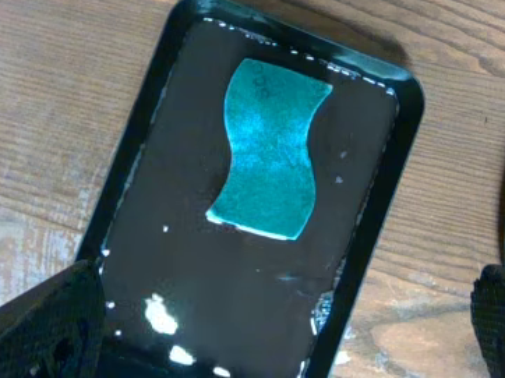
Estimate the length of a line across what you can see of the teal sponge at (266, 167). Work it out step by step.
True span ≈ 11.6 cm
Edges: (256, 234), (282, 67)
Span in the image = √((282 - 256)² + (234 - 67)²) = 169 px
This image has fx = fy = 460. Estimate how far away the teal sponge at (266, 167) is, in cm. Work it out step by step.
Distance from the camera = focal length × true span / span in the image = 460 × 11.6 / 169 = 31.6 cm
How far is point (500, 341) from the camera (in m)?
0.085
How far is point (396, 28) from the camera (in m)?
0.355
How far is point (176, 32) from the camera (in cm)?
32.5
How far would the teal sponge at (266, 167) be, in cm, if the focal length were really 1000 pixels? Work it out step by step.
Distance from the camera = focal length × true span / span in the image = 1000 × 11.6 / 169 = 68.6 cm
